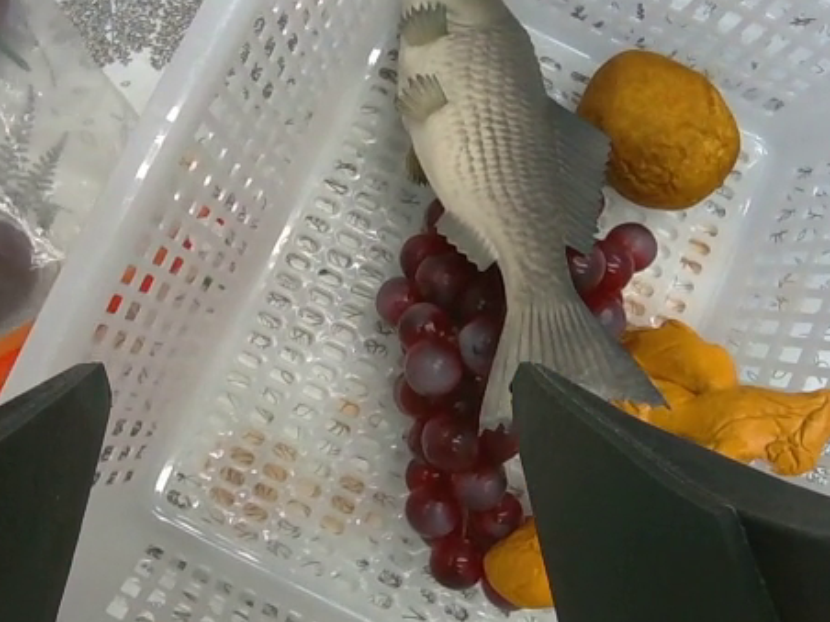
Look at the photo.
> During a left-to-right gripper sweep in the camera's view, is the grey fish reached before or after the gripper's present spot?
Options: after | before
after
> Which direction, right or left, do you sweep the grey fish to get it farther from the gripper, as the camera sees it?
Options: left | right
right
